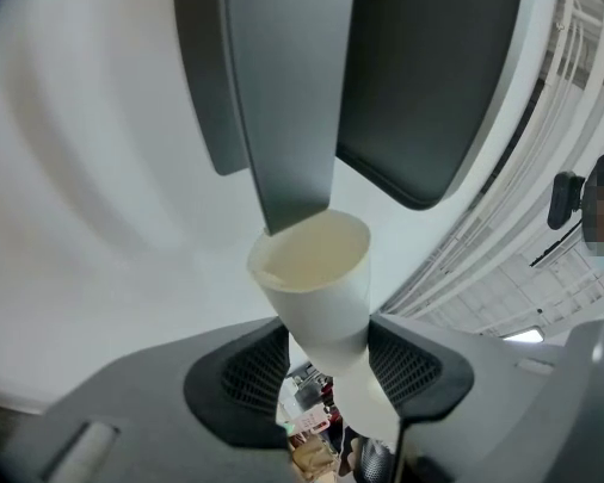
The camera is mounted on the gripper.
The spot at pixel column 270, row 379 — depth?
9.4 cm
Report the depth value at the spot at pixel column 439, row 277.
182.7 cm
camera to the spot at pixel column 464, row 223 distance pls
119.5 cm
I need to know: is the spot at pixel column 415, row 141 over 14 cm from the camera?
Nope
